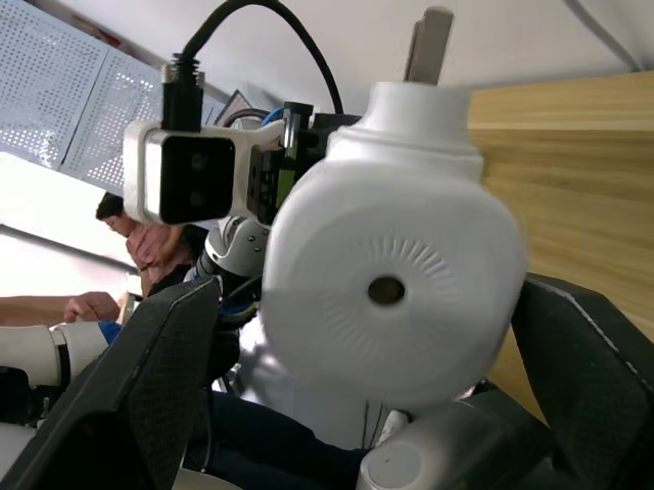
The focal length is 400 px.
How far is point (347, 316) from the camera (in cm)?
8.7
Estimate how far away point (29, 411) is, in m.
0.28
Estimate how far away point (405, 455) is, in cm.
40.7
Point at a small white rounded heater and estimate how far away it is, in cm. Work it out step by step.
Location: (393, 275)
Opposite edges: (353, 393), (449, 89)
Span in the image = √((449 - 353)² + (393 - 89)²) = 319 px
Physical span ≈ 7.0 cm
Distance = focal length × physical span / span in the image = 400 × 7.0 / 319 = 8.8 cm
